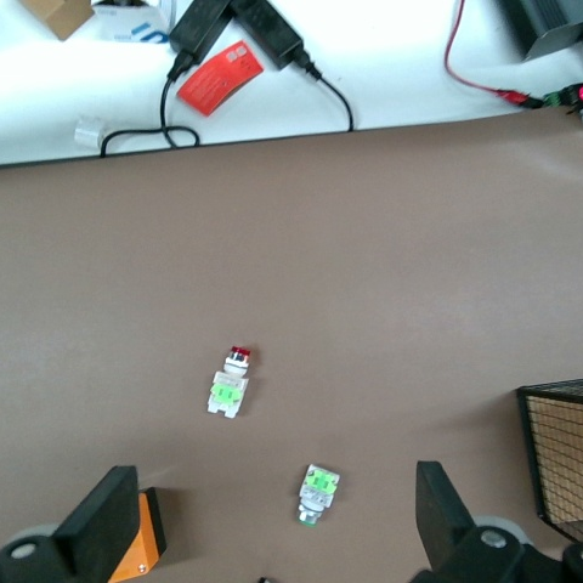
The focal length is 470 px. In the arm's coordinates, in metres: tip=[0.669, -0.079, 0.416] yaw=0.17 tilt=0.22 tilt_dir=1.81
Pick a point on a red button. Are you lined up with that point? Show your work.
Red button: at (241, 352)
Going straight down, the gripper lands at: (309, 392)
Error right in the picture ≈ -0.081 m
Error up in the picture ≈ 0.049 m
Picture right, in the arm's axes = (cos(yaw), sin(yaw)) = (cos(0.17), sin(0.17)) = (0.986, 0.169)
Picture up, in the arm's axes = (-sin(yaw), cos(yaw)) = (-0.169, 0.986)
Move = error right × picture right + error up × picture up = -0.081 × (0.986, 0.169) + 0.049 × (-0.169, 0.986) = (-0.088, 0.035) m
Target = tip + move = (0.669, -0.079) + (-0.088, 0.035) = (0.581, -0.044) m
Length of the move = √((-0.088)² + 0.035²) = 0.095 m
Lined up (within 0.02 m)? 0.095 ≥ 0.02, so no
